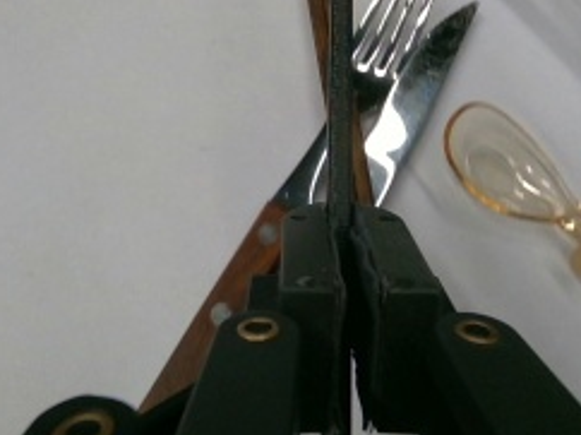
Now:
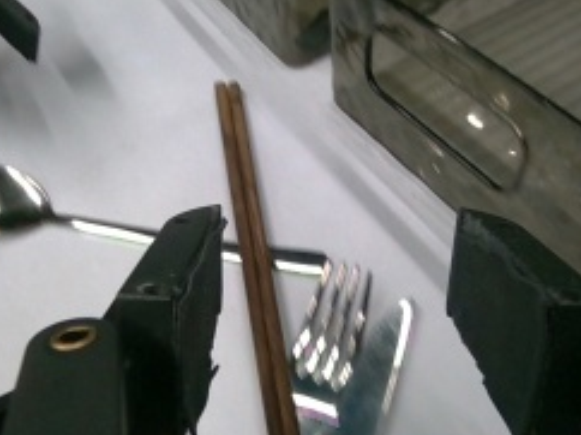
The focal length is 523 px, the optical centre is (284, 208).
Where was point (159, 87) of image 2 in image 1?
out of view
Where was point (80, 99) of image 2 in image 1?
out of view
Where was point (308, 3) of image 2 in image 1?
out of view
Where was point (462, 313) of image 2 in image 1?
on the gripper
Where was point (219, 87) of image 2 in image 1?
out of view
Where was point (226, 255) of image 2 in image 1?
out of view
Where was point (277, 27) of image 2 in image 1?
out of view
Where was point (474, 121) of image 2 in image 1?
out of view
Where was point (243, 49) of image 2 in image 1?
out of view
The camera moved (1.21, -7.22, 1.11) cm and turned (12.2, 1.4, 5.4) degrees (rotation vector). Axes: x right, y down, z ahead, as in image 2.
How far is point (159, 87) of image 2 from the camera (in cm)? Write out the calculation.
Match in image 1: out of view, so can't triangulate
Depth ≈ 29.7 cm
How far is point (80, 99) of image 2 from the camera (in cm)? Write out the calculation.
Match in image 1: out of view, so can't triangulate
Depth ≈ 29.7 cm
